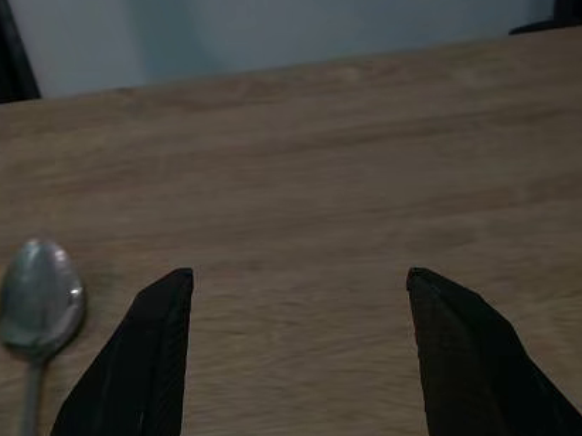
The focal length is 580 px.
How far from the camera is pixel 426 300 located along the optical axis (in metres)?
0.101

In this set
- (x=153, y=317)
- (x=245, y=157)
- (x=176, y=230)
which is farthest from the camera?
(x=245, y=157)

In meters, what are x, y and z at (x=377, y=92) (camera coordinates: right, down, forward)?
(0.063, -0.093, 0.430)

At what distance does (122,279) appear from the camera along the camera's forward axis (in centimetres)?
27.5

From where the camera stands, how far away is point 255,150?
37.6 cm

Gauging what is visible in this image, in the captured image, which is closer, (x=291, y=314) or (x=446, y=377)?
(x=446, y=377)

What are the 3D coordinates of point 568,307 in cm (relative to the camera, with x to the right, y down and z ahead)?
(10.3, 3.4, 22.4)

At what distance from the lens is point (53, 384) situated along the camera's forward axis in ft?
0.726

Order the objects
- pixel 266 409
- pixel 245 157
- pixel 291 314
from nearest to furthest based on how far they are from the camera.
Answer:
pixel 266 409
pixel 291 314
pixel 245 157

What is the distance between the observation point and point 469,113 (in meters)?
0.381

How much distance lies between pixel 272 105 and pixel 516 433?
15.11 inches

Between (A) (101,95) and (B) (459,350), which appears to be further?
(A) (101,95)

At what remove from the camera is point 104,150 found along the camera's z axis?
1.325 feet

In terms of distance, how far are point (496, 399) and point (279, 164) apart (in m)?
0.289

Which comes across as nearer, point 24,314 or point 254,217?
point 24,314

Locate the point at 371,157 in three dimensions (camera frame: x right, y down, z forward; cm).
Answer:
(4.8, -3.6, 34.8)

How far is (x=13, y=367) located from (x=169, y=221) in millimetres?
115

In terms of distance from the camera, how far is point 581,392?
0.629 ft

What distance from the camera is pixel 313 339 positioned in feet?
0.740

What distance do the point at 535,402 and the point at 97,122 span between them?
0.432 metres

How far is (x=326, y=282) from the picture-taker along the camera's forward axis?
254 millimetres

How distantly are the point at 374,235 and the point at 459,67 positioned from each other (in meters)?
0.230

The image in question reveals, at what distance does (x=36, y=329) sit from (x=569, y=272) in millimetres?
227
